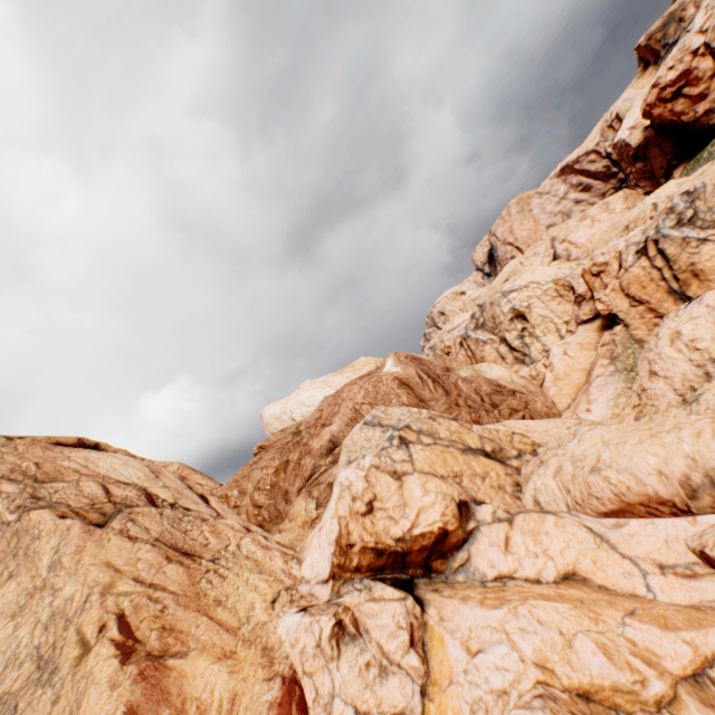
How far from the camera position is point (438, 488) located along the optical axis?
12250mm

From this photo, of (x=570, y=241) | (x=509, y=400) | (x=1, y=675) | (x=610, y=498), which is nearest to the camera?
(x=1, y=675)

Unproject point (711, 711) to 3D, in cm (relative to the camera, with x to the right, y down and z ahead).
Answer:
(596, 596, 603)

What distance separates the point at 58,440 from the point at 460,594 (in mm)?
25881

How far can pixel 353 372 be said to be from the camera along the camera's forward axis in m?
35.9

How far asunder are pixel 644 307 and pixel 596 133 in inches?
2851

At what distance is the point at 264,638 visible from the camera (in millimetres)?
10086

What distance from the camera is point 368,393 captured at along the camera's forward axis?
21141 mm

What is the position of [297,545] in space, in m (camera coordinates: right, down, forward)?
(-2.64, 8.31, 15.79)

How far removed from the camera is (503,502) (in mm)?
12633

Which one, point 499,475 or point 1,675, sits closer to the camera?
point 1,675

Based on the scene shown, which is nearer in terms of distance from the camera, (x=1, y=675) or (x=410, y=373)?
(x=1, y=675)

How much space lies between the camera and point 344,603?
10.5 meters

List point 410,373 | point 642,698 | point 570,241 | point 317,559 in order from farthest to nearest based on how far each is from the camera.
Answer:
1. point 570,241
2. point 410,373
3. point 317,559
4. point 642,698

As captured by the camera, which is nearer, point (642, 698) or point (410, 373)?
point (642, 698)

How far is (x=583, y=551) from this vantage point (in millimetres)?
9648

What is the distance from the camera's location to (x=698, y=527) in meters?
8.65

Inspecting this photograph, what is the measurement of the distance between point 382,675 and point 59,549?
9546 mm

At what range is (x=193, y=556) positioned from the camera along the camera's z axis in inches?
481

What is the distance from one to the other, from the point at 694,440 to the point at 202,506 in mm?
18933

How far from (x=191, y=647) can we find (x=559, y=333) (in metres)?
44.1

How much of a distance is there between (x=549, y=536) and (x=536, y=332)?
37691mm

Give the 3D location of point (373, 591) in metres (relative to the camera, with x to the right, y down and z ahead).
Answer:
(0.48, 6.88, 10.52)
